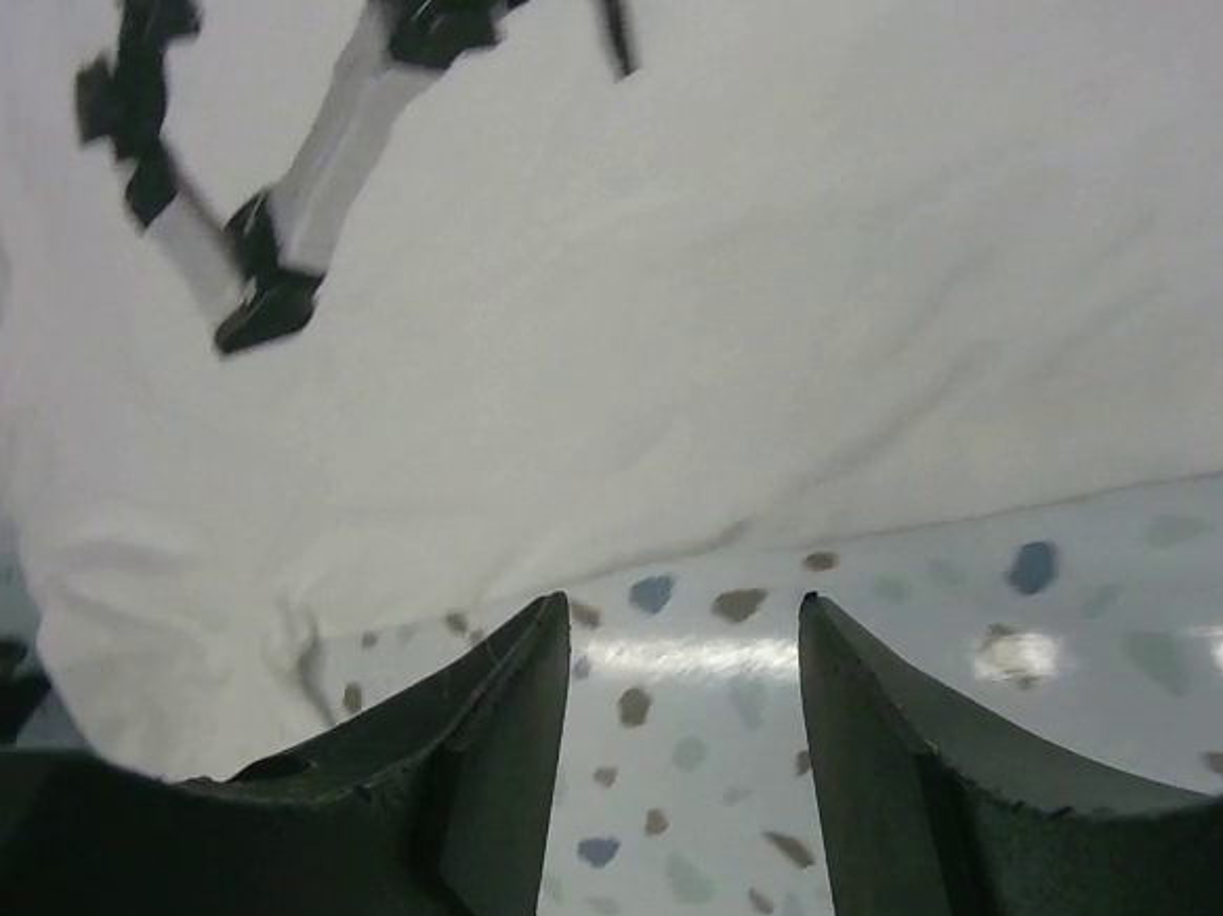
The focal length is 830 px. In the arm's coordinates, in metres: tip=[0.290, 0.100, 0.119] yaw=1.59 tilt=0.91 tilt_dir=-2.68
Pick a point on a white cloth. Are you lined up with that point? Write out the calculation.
White cloth: pixel (879, 263)
Where the gripper would land, going straight down: (863, 550)
Offset right in the picture ≈ 0.005 m
Offset up in the picture ≈ 0.082 m
Picture right, in the arm's axes = (cos(yaw), sin(yaw)) = (cos(1.59), sin(1.59)) = (-0.019, 1.000)
Picture up, in the arm's axes = (-sin(yaw), cos(yaw)) = (-1.000, -0.019)
Move = offset right × picture right + offset up × picture up = 0.005 × (-0.019, 1.000) + 0.082 × (-1.000, -0.019) = (-0.082, 0.003) m
Goal = tip + move = (0.290, 0.100) + (-0.082, 0.003) = (0.208, 0.103) m
Distance to move = √((-0.082)² + 0.003²) = 0.082 m
Lined up (within 0.02 m)? 0.082 ≥ 0.02, so no
